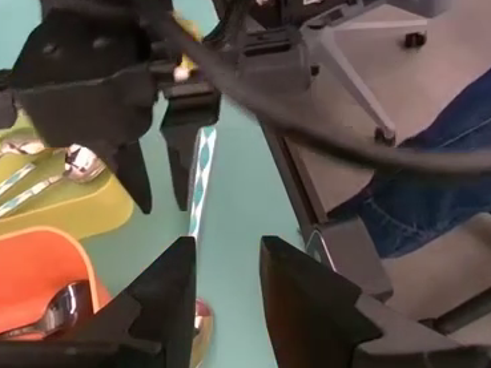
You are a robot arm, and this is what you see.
Input: Is the slim shiny utensil near column 17, row 142 to the gripper's left or to its right?
Output: left
Input: How far is the slim shiny utensil near column 17, row 142 in front of your fingers, counting only the gripper's forward direction, in cm? No need to be exact.
Output: 21
